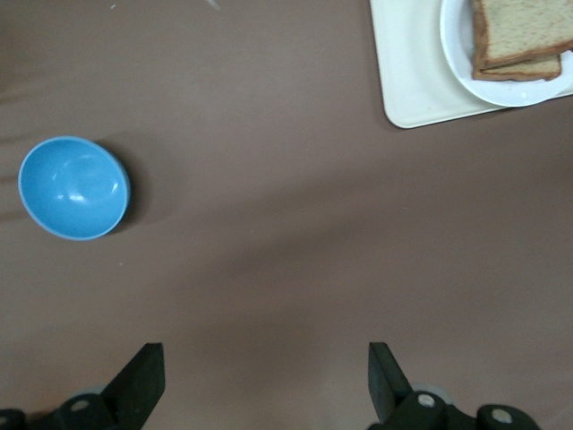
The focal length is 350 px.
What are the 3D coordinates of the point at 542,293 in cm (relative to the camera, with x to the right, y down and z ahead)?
(41.5, 12.2, 56.4)

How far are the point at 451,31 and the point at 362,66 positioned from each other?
0.426 feet

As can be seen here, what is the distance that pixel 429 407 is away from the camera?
3.92 inches

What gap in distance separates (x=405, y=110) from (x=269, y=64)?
199mm

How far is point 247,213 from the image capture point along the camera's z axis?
510mm

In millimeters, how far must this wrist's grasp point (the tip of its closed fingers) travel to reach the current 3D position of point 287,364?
444

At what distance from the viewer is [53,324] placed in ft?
1.76

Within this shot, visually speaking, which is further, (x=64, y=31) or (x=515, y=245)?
(x=515, y=245)

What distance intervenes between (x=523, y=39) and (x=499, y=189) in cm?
20.5

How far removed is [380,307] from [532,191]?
29.2 cm

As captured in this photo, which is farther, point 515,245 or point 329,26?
point 515,245

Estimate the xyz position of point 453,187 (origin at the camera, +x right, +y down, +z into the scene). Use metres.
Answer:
(0.245, -0.047, 0.515)

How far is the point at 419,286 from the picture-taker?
550mm

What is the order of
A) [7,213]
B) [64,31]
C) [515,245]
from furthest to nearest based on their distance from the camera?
[515,245], [7,213], [64,31]

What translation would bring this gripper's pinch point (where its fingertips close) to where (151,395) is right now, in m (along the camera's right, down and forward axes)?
(-0.044, 0.008, -0.027)

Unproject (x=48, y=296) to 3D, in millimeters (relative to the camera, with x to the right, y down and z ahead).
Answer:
(-368, 118, 525)

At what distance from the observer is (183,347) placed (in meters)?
0.56

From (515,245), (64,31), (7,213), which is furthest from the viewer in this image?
(515,245)

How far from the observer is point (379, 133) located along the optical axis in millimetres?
493

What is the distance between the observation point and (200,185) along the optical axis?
49.7 cm

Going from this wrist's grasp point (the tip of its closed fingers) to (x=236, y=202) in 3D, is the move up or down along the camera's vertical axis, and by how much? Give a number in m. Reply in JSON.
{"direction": "up", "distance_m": 0.086}

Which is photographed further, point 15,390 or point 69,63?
point 15,390

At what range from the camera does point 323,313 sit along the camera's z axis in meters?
0.55

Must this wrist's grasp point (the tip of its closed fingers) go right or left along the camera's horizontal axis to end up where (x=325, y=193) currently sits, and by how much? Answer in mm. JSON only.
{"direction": "right", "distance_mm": 63}

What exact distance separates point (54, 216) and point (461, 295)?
0.61 metres

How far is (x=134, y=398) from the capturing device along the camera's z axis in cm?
12.3

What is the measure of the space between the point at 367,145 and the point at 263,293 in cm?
27.1
